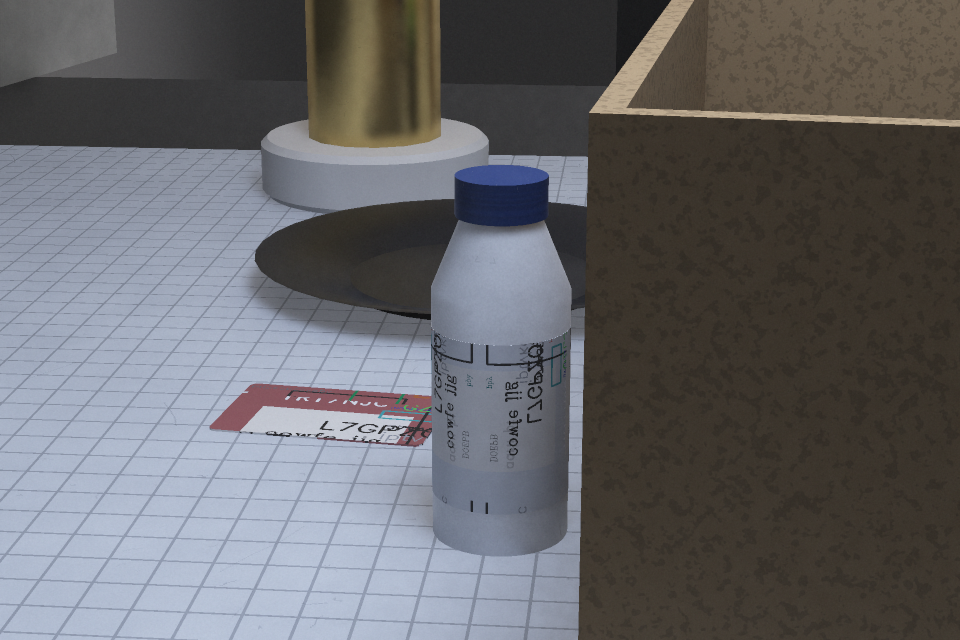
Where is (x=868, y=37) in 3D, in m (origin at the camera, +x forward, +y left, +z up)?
(0.657, -0.149, 0.108)

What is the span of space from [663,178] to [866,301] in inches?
2.13

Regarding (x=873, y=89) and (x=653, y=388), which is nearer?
(x=653, y=388)

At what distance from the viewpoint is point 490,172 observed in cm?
54.8

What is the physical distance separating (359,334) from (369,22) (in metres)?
0.270

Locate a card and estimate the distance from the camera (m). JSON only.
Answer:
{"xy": [329, 415], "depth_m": 0.682}

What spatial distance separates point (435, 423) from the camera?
56.2cm

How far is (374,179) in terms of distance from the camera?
0.985 metres

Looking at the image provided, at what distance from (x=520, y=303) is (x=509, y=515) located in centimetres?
7.2

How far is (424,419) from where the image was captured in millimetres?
678

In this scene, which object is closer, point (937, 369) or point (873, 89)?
point (937, 369)

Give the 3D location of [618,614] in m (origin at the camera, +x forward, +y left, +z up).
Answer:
(0.426, -0.034, -0.073)

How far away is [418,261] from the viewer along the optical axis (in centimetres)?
88.7

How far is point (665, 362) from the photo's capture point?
15.91 inches

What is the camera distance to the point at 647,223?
395 millimetres

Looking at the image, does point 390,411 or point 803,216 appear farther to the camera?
point 390,411

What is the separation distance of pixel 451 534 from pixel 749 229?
0.686ft

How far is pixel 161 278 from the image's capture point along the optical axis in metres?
0.871
